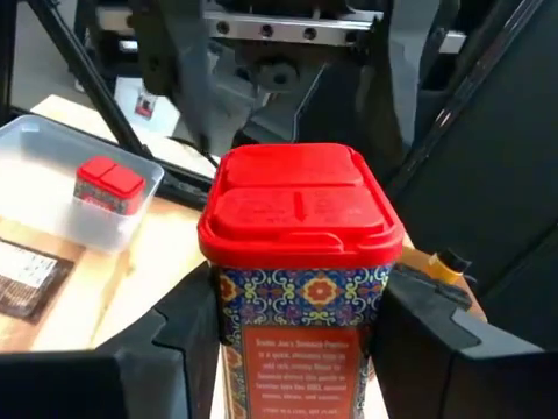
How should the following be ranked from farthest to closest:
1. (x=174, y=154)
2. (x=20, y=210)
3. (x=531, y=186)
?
(x=531, y=186) → (x=174, y=154) → (x=20, y=210)

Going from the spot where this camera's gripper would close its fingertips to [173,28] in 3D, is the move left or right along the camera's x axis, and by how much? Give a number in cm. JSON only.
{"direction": "left", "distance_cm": 4.3}

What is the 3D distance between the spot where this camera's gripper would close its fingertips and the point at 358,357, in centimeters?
2.8

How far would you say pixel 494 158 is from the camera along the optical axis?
1.198 metres

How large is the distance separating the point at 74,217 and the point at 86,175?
0.154ft

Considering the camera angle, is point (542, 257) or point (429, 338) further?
point (542, 257)

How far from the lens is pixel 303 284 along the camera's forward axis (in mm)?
84

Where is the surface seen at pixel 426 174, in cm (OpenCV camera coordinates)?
(47.6, -11.5, 125.6)

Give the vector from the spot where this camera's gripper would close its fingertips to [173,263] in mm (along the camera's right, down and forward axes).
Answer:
(-133, 47, 346)

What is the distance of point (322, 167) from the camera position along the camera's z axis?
0.102m

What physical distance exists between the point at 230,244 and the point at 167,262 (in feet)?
1.301

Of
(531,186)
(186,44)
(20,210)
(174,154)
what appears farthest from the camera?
(531,186)

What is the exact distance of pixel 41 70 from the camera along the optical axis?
2.412 m

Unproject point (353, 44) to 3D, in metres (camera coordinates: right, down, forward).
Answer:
(0.035, -0.077, 0.179)

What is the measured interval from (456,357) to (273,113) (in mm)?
475

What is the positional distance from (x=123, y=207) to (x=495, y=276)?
1.413 metres

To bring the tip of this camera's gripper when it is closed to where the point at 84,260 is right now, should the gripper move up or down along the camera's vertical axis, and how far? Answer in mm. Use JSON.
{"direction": "down", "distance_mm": 36}

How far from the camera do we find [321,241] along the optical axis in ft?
0.269

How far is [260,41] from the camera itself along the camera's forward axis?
0.174 metres

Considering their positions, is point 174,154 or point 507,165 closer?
point 174,154

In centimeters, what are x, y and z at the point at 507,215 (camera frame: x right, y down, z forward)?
(75.1, 2.1, 128.3)

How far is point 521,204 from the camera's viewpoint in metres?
1.256

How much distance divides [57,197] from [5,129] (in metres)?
0.122

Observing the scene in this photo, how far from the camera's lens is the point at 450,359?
6.4cm

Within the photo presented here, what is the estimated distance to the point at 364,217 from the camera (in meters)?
0.085

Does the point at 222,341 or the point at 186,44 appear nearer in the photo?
the point at 222,341

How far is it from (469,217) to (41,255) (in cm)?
128.4
